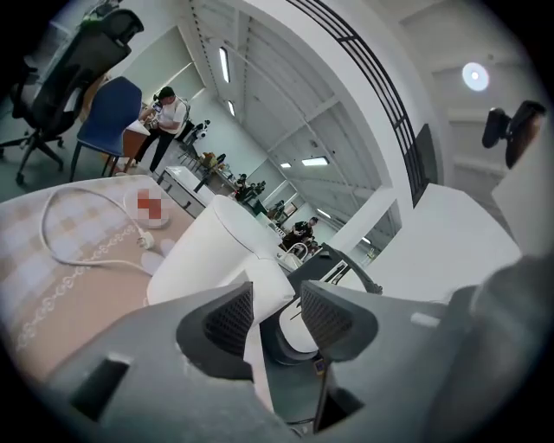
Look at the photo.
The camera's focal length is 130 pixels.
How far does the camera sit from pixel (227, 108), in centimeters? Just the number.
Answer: 391
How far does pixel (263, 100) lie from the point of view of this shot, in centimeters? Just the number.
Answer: 270
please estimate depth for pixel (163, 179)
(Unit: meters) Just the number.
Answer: 1.00
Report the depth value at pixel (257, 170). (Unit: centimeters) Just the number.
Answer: 485
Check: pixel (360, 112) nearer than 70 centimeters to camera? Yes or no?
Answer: no
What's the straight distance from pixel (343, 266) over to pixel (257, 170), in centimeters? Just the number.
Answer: 466
